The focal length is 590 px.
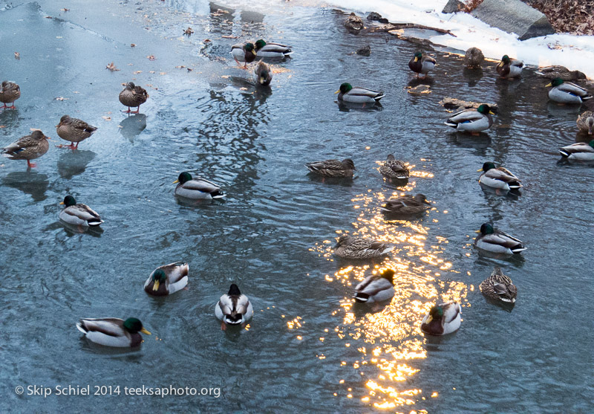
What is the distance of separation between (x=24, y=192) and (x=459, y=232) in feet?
21.0

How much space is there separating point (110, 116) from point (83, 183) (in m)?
2.78

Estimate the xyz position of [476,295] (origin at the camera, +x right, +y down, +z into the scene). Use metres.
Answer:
(2.14, 1.05, 6.97)

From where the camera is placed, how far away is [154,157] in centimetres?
988

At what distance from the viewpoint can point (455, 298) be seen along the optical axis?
688 centimetres

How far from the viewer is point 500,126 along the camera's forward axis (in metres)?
11.9

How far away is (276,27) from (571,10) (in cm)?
929

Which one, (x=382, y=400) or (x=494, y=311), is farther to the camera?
(x=494, y=311)

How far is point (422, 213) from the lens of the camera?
8.63m

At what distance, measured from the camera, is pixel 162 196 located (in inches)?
347

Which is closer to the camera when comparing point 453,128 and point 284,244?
point 284,244

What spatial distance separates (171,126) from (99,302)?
5.16 meters

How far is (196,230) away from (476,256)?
377 centimetres

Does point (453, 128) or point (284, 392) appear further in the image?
point (453, 128)

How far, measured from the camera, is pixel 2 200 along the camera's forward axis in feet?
27.9

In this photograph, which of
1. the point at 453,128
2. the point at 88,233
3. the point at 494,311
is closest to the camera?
the point at 494,311

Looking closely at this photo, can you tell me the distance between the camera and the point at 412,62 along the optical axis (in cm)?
1388

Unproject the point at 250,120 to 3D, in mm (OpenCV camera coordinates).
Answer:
(-909, -1702, 11469)

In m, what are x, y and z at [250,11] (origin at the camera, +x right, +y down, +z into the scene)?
(-1.52, -6.39, 19.14)

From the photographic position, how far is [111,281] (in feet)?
22.7

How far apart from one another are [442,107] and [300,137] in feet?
12.1

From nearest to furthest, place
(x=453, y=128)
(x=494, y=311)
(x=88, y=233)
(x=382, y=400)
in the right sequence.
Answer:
(x=382, y=400), (x=494, y=311), (x=88, y=233), (x=453, y=128)

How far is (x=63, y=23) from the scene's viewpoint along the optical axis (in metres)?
16.3
